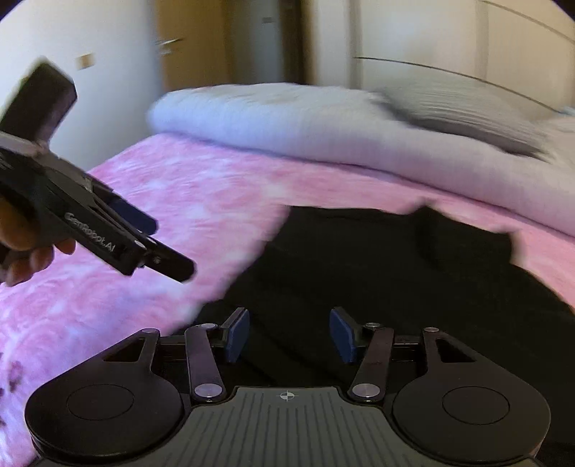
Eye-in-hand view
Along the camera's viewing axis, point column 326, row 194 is 0.434 meters out.
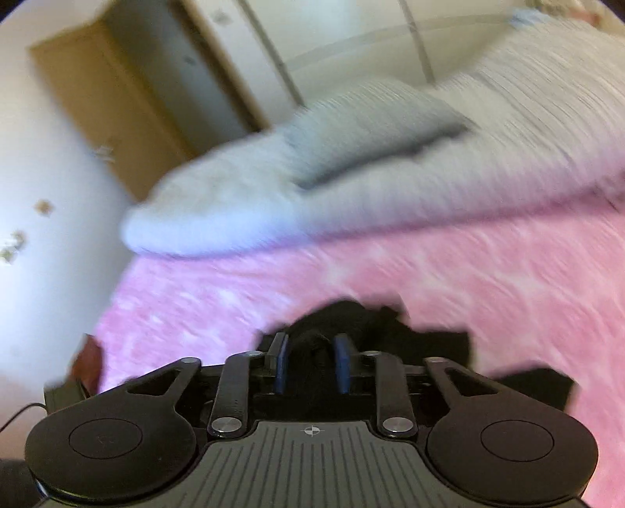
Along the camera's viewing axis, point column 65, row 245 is 1.378 meters out.
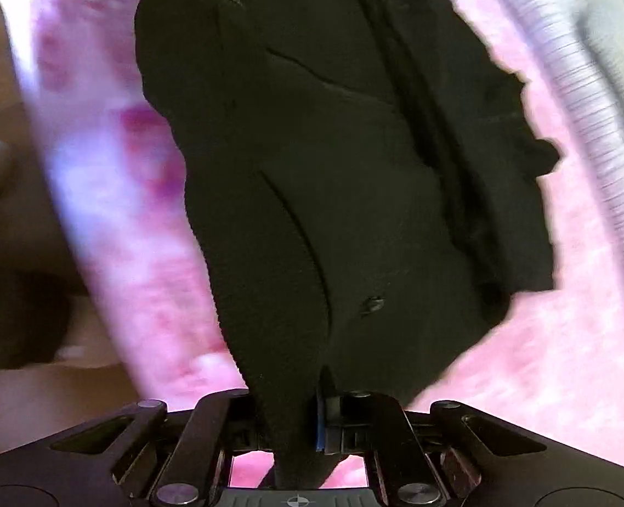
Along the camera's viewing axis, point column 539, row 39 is 0.686 meters out.
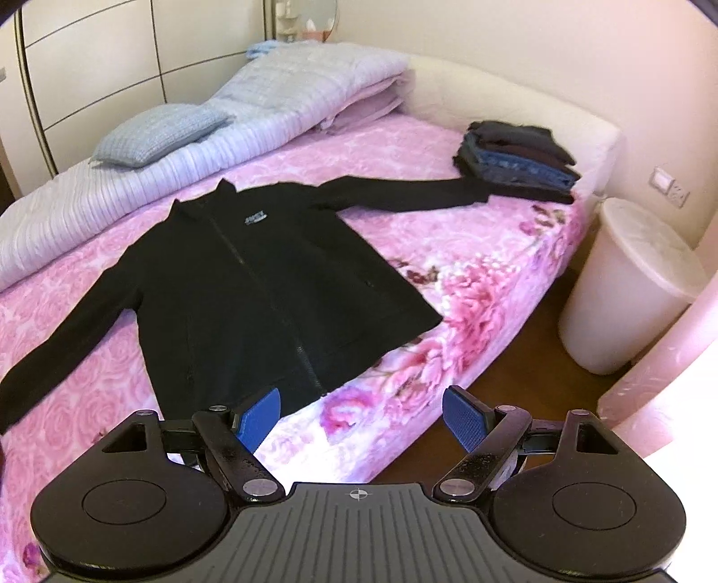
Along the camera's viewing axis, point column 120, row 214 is 0.599 meters out.
